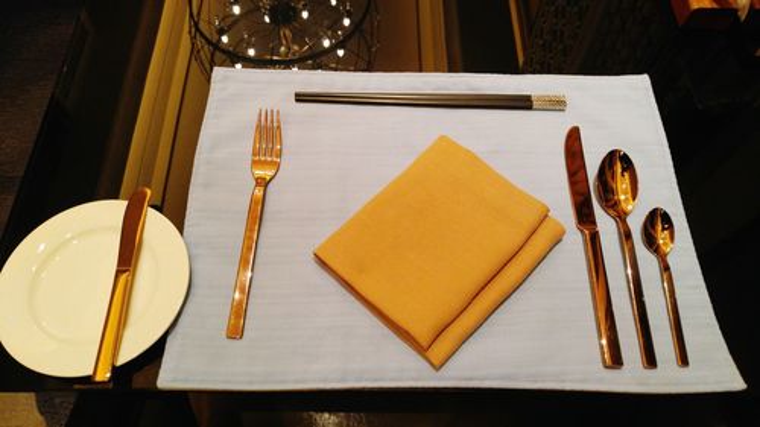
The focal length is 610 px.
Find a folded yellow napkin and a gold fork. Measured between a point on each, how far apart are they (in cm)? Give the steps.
Folded yellow napkin: pixel (440, 246), depth ≈ 50.7 cm
Gold fork: pixel (254, 210), depth ≈ 53.7 cm
Gap across the image ≈ 16.2 cm
Depth gap = 53.7 − 50.7 = 3.0 cm
Straight-line distance = √(gap across the image² + depth gap²) = √(16.2² + 3.0²) = 16.5 cm
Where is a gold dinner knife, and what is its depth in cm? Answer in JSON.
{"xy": [593, 251], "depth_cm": 52.6}
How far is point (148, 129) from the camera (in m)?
0.651
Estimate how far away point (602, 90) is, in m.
0.628
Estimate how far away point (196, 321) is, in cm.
48.8
